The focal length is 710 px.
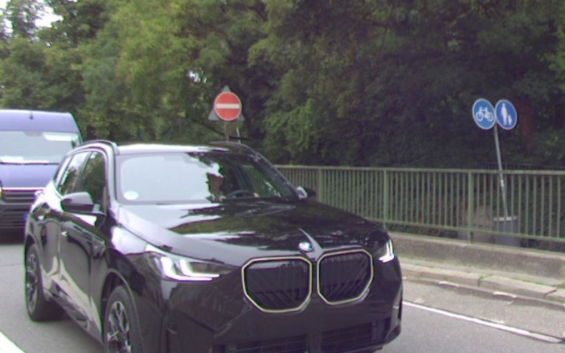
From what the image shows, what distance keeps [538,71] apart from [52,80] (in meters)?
39.2

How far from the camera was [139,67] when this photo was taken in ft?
80.4

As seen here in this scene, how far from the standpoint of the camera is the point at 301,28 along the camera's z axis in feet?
53.6

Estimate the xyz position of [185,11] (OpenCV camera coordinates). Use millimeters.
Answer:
(-3046, -5236, 24017)

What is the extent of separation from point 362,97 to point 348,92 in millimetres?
2674

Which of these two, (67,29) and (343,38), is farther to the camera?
(67,29)

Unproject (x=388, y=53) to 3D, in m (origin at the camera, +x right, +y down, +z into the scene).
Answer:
(3.48, -3.92, 22.98)

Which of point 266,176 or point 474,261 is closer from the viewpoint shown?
point 266,176

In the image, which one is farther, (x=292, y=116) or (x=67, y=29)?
(x=67, y=29)

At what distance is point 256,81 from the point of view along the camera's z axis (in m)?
25.7

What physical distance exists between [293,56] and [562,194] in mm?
6760

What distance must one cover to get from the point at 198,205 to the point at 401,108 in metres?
13.4

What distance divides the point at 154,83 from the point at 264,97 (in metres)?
3.76

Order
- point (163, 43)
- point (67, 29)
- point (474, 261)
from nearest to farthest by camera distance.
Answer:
point (474, 261) < point (163, 43) < point (67, 29)

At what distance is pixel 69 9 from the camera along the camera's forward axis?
49.5 m

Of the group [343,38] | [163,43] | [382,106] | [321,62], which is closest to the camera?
[343,38]

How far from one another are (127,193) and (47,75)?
165 feet

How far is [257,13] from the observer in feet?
87.6

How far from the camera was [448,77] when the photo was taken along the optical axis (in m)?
15.2

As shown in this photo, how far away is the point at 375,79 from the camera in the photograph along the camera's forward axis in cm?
2293

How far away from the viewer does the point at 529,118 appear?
17.5m

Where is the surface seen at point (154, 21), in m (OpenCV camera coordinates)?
(-4.27, -5.18, 25.51)

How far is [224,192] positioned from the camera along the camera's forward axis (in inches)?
279
